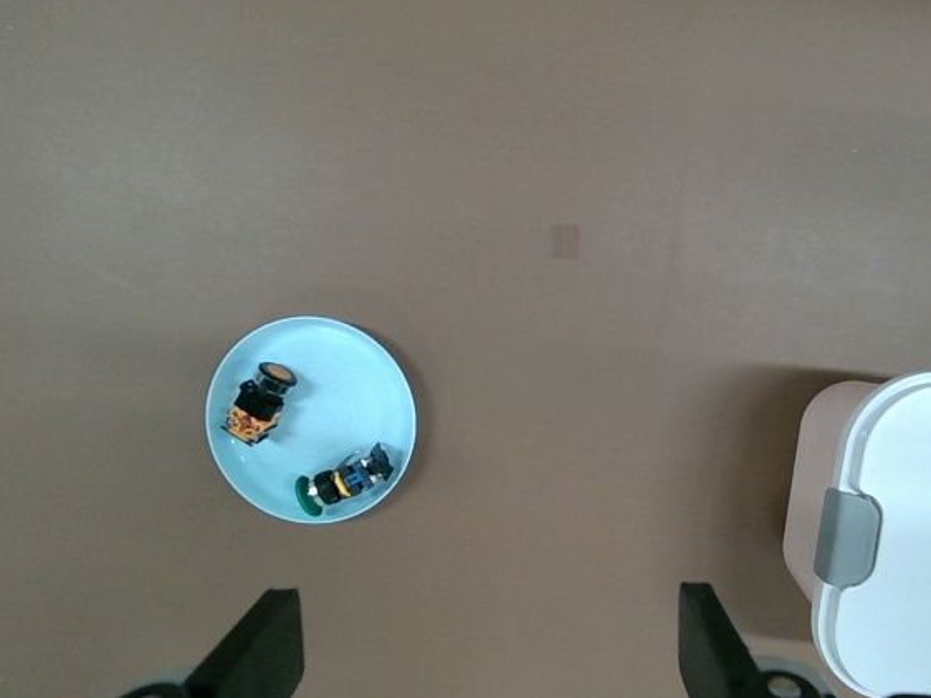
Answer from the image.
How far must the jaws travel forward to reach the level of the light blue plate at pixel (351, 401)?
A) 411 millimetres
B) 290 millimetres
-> A
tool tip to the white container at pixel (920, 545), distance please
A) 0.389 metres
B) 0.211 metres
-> A
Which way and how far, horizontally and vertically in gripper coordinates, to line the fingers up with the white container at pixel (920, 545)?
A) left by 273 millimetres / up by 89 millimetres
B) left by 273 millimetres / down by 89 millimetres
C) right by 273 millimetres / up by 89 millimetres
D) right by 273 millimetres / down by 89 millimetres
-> D
